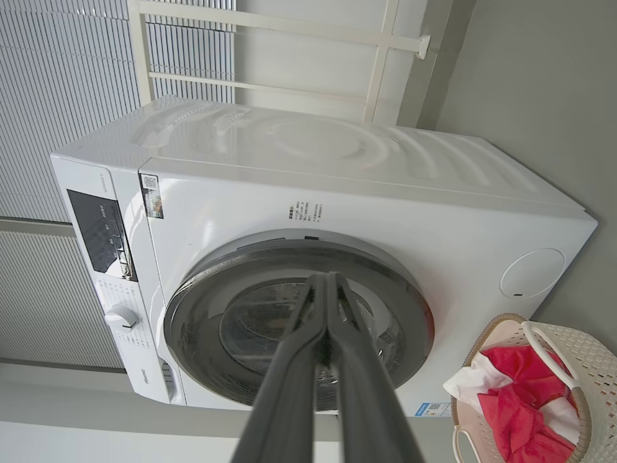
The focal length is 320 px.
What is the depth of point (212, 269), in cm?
47.1
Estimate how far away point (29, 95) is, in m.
1.082
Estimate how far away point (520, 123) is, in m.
0.725
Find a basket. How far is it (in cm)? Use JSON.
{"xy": [612, 399], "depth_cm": 37.5}
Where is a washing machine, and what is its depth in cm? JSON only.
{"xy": [232, 198], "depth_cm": 45.7}
